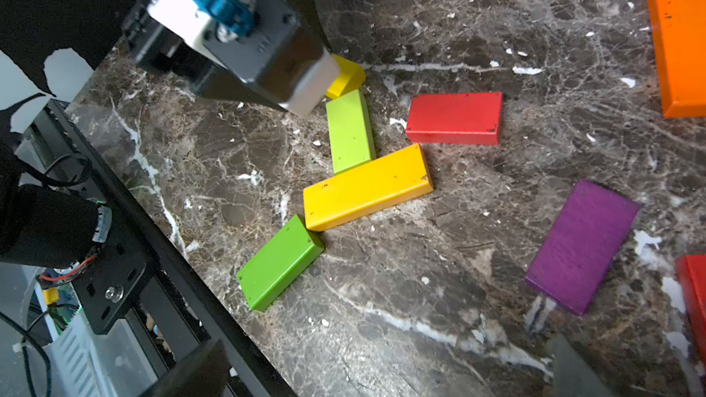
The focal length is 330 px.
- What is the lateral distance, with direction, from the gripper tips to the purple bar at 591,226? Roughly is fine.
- right by 10 cm
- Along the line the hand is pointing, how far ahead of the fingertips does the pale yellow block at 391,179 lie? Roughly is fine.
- 13 cm
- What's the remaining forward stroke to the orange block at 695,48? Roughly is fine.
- 12 cm
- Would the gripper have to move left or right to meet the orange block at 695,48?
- right
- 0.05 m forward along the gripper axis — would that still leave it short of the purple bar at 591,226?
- yes
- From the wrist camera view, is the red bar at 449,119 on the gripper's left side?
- no
